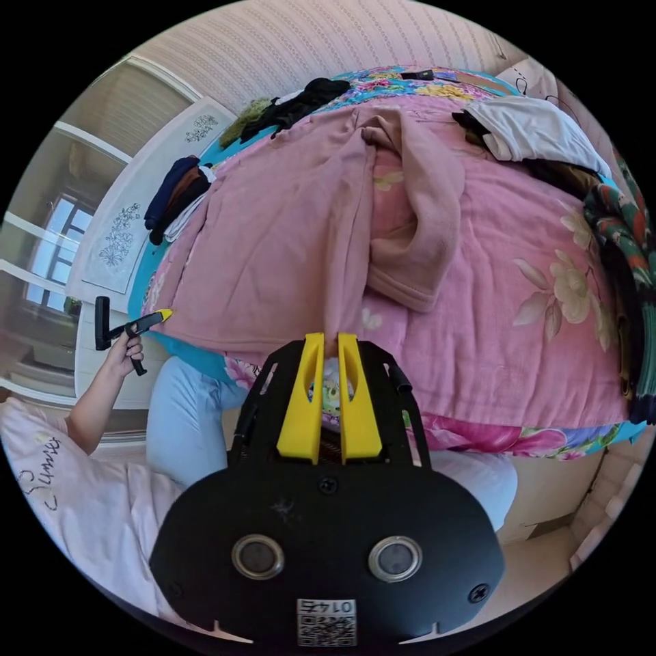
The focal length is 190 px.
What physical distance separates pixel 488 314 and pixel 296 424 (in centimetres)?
18.0

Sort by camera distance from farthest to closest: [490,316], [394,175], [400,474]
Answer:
[394,175]
[490,316]
[400,474]

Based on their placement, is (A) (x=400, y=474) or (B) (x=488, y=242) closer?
(A) (x=400, y=474)

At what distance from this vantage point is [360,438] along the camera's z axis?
62 millimetres

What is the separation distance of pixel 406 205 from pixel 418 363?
178 millimetres

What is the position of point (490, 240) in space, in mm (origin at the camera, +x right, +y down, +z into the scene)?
(173, -100, 145)

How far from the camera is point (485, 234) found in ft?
0.485

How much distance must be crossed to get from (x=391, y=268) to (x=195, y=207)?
2.319 feet

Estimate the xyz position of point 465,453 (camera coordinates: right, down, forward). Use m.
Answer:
(0.158, 0.136, 0.163)

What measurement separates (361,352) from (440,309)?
10.9 cm

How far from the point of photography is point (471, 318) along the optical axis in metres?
0.145

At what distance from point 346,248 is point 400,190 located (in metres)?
0.134

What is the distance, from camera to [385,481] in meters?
0.044

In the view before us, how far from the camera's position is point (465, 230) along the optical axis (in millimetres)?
158

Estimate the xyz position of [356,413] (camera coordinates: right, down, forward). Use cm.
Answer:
(1.1, 3.0, 7.0)

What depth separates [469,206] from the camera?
15.7 centimetres

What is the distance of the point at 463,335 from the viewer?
14.7 centimetres

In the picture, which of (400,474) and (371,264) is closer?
(400,474)

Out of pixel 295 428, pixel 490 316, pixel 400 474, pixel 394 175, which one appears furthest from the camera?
pixel 394 175

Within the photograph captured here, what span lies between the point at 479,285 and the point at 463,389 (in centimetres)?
9.7

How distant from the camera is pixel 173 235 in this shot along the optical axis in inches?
19.30

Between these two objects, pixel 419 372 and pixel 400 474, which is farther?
pixel 419 372

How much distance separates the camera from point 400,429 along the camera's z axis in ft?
0.207
